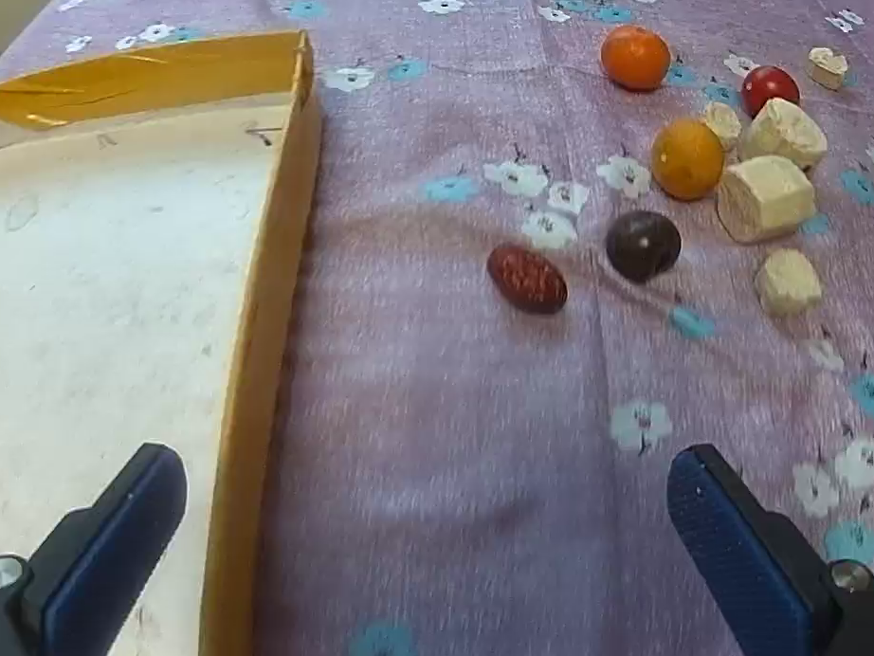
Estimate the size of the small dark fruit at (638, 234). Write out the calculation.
True size ≈ 2.5 cm
Edge pixels: (627, 212), (658, 274)
Size in the image = √((658 - 627)² + (274 - 212)²) = 69 px
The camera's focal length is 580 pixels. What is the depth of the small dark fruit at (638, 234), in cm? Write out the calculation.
Distance = focal length · true size / size in the image = 580 · 2.5 / 69 = 21.0 cm
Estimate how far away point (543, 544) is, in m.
0.15
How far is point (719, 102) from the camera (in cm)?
24.1
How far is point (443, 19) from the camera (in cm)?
32.0
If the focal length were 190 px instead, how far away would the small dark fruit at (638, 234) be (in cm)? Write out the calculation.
Distance = focal length · true size / size in the image = 190 · 2.5 / 69 = 6.9 cm
